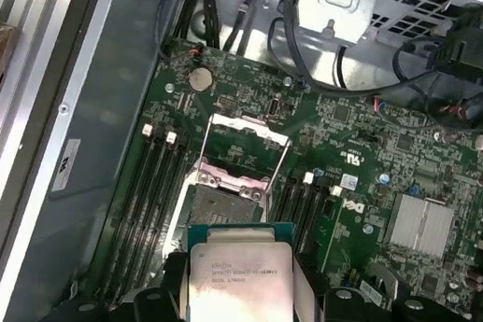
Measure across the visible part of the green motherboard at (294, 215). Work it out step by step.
Real size ~ 30.1 cm
Opposite edges: (124, 163), (469, 270)
Size in pixels = sqrt((469 - 124)**2 + (270 - 163)**2) = 361 px
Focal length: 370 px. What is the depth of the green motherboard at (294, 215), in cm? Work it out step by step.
Depth = focal length * real size / size in pixels = 370 * 30.1 / 361 = 30.9 cm
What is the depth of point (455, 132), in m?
0.31
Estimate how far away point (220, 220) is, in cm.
30.6
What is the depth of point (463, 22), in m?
0.26
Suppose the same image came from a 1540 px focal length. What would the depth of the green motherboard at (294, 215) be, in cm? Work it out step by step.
Depth = focal length * real size / size in pixels = 1540 * 30.1 / 361 = 128.4 cm
